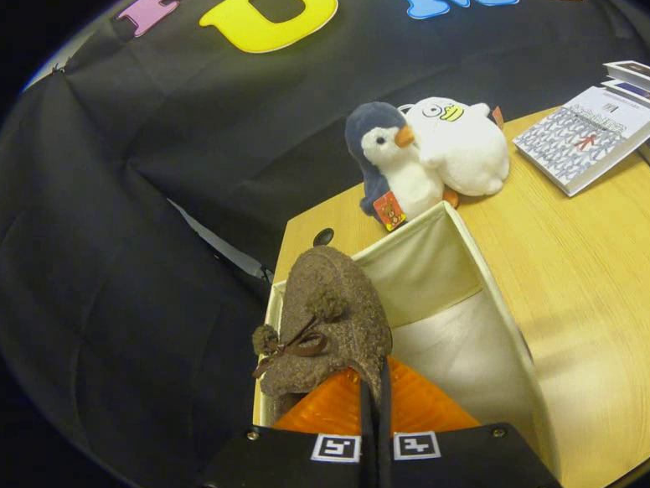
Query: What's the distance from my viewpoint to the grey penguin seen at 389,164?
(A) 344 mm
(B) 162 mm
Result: A
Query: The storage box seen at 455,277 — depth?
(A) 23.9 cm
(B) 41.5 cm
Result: A
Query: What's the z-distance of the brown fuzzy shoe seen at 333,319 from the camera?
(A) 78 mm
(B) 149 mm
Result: B
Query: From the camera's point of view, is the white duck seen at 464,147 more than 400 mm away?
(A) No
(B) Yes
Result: A
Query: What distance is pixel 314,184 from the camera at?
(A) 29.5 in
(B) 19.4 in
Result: A
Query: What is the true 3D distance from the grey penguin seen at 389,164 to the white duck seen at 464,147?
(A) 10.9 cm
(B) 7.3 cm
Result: A
